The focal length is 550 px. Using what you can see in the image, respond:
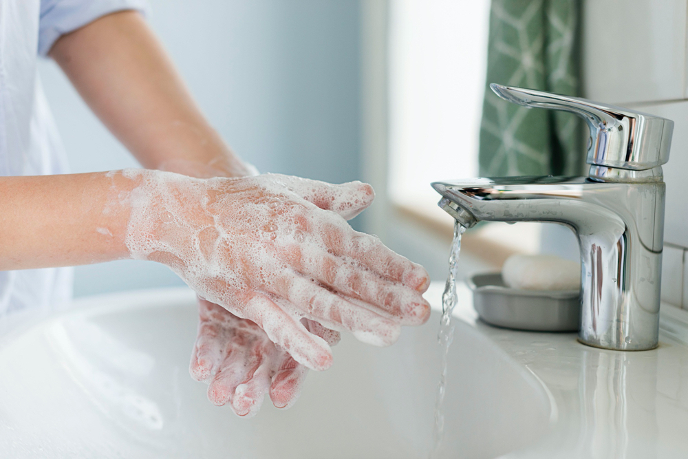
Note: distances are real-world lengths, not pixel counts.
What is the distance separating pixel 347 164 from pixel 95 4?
142 cm

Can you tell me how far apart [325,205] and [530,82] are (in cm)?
41

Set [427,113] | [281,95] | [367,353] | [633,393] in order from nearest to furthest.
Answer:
1. [633,393]
2. [367,353]
3. [427,113]
4. [281,95]

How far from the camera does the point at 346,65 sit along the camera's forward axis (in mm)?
1971

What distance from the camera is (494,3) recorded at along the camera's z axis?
27.9 inches

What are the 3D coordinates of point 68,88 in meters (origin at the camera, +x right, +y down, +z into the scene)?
(-0.85, -0.44, 1.70)

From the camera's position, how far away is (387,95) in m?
1.80

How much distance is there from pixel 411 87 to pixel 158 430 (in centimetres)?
132

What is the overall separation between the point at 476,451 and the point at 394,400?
12cm

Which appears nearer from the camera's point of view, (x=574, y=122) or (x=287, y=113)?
(x=574, y=122)

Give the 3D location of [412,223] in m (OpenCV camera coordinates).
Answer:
(0.19, -0.02, 1.53)

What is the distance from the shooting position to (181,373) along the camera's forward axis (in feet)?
1.82

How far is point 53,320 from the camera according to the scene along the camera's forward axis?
523mm

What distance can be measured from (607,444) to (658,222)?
19 centimetres

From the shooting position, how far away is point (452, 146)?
55.2 inches

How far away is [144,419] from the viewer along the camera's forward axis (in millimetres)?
505

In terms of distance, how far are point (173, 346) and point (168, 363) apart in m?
0.02

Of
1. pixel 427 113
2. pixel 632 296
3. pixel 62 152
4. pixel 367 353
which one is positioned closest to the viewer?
pixel 632 296

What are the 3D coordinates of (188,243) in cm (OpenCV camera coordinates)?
(-10, 1, 35)

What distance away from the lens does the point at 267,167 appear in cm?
194

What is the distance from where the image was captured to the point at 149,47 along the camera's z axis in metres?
0.65

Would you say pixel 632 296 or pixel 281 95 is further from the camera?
pixel 281 95

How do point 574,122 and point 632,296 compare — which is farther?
point 574,122
